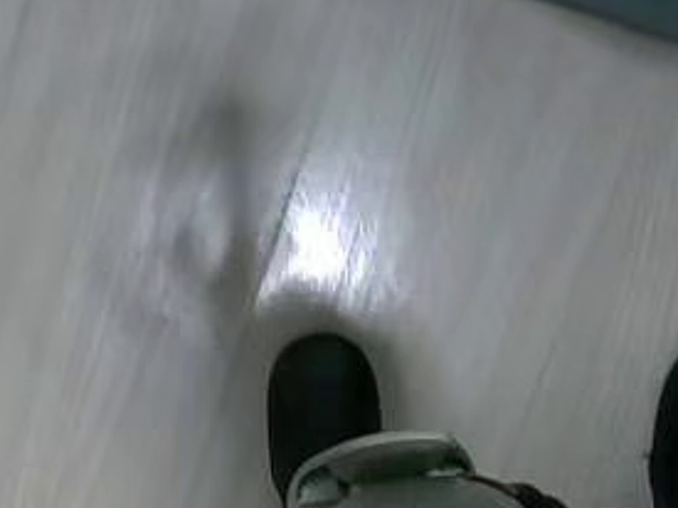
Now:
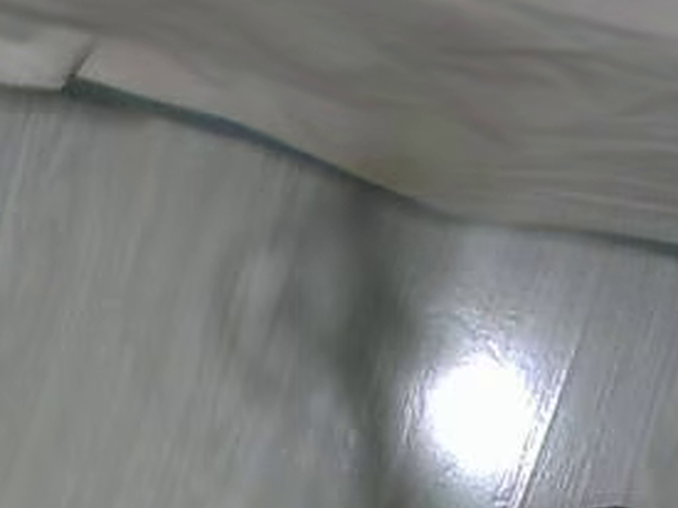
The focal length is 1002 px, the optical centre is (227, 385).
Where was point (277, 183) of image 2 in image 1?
out of view
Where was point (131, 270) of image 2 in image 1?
out of view
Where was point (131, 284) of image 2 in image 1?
out of view
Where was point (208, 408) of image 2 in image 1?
out of view
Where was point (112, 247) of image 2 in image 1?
out of view
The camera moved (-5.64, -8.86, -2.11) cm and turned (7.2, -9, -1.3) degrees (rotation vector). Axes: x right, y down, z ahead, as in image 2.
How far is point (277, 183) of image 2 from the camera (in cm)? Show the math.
Match in image 1: out of view, so can't triangulate
Estimated depth ≈ 64.5 cm
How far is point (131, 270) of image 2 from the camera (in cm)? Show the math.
Match in image 1: out of view, so can't triangulate
Estimated depth ≈ 66.4 cm
